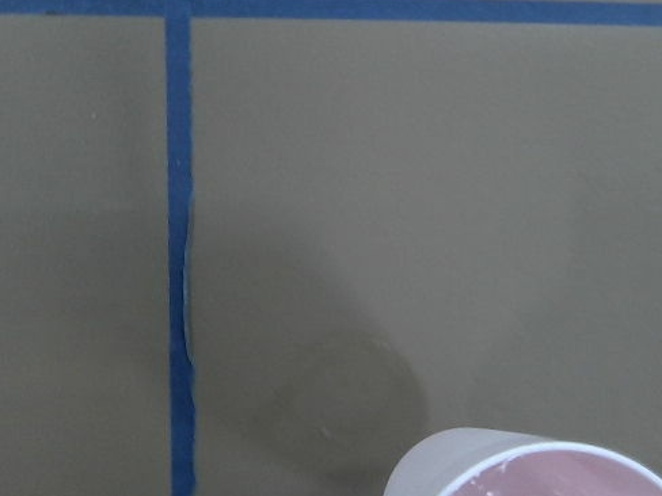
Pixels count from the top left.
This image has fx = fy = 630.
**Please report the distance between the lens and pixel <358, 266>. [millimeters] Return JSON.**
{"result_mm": 256}

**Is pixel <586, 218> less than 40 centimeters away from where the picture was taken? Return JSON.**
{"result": true}

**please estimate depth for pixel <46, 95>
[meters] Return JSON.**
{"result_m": 0.246}

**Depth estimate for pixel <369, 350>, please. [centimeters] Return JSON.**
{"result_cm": 25.6}

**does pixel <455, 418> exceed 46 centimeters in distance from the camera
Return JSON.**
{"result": false}

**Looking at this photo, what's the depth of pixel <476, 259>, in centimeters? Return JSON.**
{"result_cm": 26.0}

